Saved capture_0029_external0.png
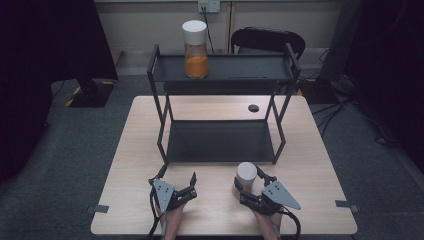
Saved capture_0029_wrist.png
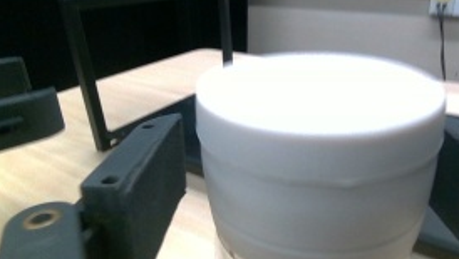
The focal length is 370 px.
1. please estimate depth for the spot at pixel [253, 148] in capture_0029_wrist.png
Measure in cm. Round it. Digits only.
7
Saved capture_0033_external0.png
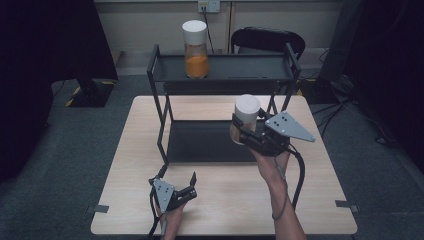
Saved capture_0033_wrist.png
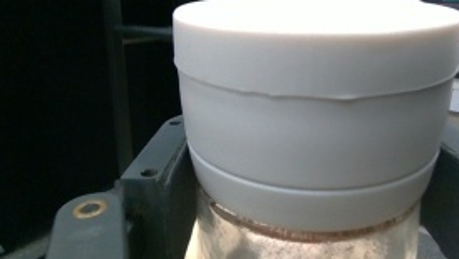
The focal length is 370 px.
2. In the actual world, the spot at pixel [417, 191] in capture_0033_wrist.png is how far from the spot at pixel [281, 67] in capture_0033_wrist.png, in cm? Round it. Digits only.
4
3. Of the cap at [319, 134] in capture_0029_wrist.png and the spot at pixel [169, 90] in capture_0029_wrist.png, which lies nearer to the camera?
cap at [319, 134] in capture_0029_wrist.png
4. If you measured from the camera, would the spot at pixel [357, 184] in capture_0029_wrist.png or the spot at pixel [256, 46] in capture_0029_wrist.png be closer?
spot at pixel [357, 184] in capture_0029_wrist.png
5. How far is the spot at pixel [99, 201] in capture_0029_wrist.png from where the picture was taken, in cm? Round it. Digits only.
7
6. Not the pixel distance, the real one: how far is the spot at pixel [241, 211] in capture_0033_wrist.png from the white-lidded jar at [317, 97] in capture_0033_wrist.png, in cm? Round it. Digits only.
3
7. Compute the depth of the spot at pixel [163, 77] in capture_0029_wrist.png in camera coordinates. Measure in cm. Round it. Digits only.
69
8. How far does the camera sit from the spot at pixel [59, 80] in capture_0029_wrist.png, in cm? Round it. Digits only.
140
